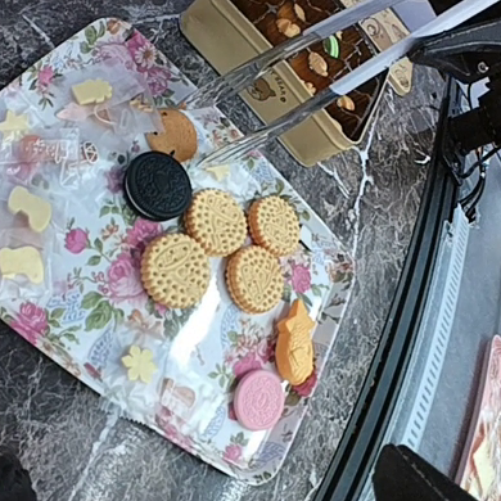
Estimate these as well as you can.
Q: Which way should the camera pan to push the round cookie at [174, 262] out of the frame as quickly as possible: left or right?
A. left B. right
A: B. right
Q: If the image were mistakenly rotated a full 360 degrees, which side of centre would the round cookie land on, left or right?
A. left B. right
A: A. left
